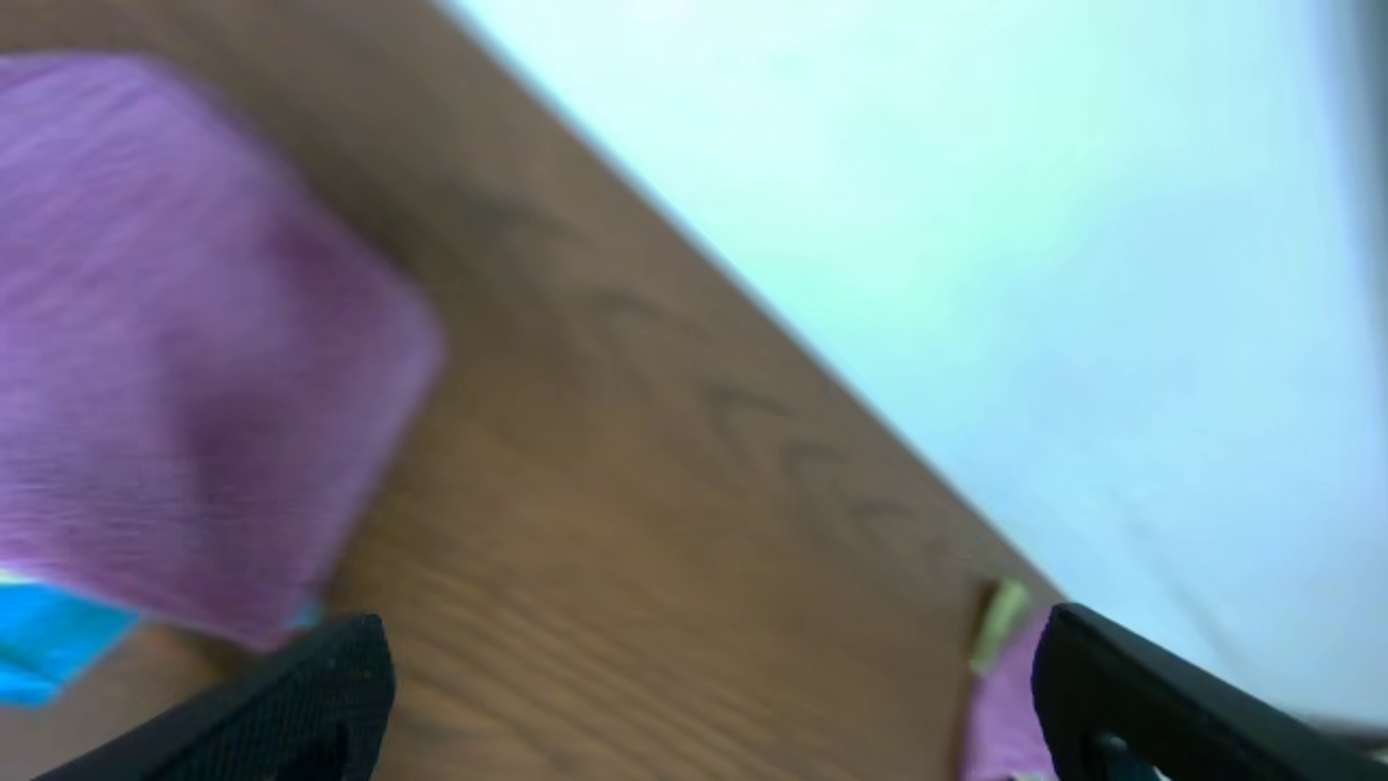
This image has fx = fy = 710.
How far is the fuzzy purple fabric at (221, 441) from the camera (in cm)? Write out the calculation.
True span: about 15.8 cm
Endpoints: (221, 111), (221, 634)
Span in the image = 634 - 111 = 523 px
Distance = focal length * true span / span in the image = 710 * 15.8 / 523 = 21.4 cm
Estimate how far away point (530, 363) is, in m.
0.394
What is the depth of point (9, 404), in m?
0.179
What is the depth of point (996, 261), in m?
0.523
